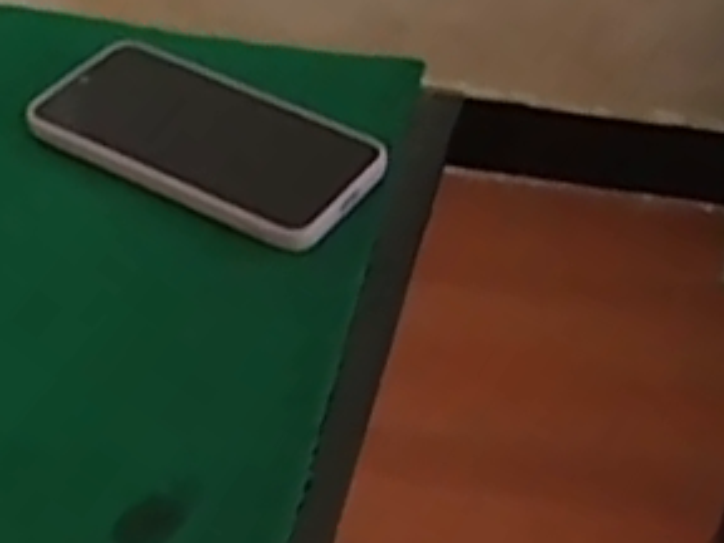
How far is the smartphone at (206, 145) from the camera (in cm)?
65.4
